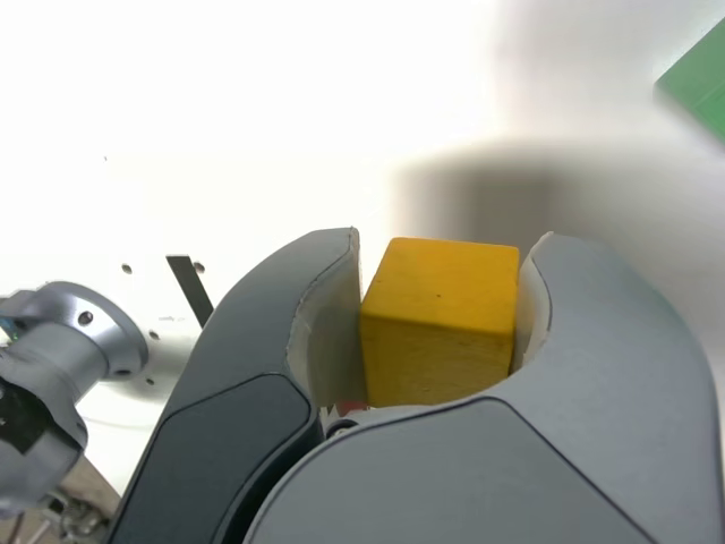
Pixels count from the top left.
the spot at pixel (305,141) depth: 22.6 centimeters.
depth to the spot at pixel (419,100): 19.9 centimeters.
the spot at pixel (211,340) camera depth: 8.3 centimeters.
